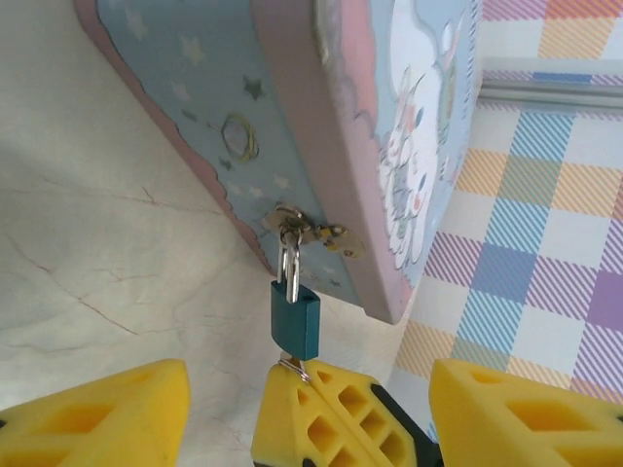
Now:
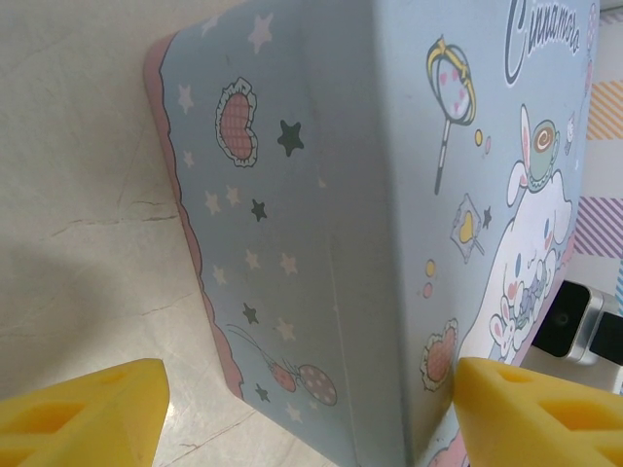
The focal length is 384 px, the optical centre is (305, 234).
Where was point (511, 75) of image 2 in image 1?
out of view
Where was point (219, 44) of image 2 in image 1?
out of view
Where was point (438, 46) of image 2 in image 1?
out of view
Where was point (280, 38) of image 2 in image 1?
out of view
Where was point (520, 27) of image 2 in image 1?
out of view
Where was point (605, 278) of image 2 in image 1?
[457, 303]
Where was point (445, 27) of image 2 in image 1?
out of view
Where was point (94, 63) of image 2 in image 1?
out of view
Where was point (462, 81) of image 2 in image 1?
out of view
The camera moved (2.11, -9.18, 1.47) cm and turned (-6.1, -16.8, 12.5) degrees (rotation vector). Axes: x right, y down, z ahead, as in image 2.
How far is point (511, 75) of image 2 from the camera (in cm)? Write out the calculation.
Match in image 1: out of view, so can't triangulate
Estimated depth: about 8.8 cm
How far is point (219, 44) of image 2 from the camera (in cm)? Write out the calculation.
Match in image 1: out of view, so can't triangulate
Estimated depth: about 7.4 cm
